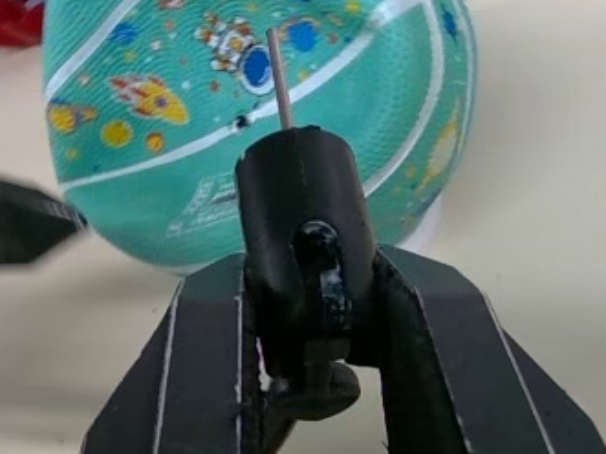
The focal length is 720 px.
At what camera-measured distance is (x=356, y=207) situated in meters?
0.095

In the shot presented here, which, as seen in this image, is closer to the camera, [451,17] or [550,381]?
[550,381]

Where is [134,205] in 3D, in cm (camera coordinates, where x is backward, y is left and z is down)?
(-27.4, 6.6, -0.8)

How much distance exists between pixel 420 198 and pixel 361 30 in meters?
0.060

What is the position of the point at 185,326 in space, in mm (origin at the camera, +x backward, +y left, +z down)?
(-78, 13, 11)

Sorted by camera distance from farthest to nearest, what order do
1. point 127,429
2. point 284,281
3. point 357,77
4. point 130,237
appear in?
point 130,237
point 357,77
point 284,281
point 127,429

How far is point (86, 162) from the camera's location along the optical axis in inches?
11.04

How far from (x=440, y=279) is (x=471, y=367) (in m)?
0.019

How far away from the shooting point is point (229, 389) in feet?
0.223

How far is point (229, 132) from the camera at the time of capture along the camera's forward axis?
0.259 m

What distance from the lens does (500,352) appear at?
0.239ft

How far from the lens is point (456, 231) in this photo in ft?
0.956

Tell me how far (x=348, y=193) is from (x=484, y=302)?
0.081ft

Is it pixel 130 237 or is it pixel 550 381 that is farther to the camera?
pixel 130 237

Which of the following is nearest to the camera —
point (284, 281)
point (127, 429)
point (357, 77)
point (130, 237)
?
point (127, 429)

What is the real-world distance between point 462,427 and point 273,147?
4.8 centimetres

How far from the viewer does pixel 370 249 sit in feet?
0.308

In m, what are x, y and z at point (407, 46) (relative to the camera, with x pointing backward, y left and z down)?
(-0.218, -0.031, -0.054)

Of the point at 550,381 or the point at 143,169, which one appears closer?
the point at 550,381

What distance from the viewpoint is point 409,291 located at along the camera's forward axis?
3.26 inches

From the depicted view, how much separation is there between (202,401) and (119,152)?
0.223 m

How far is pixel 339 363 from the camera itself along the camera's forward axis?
0.097m
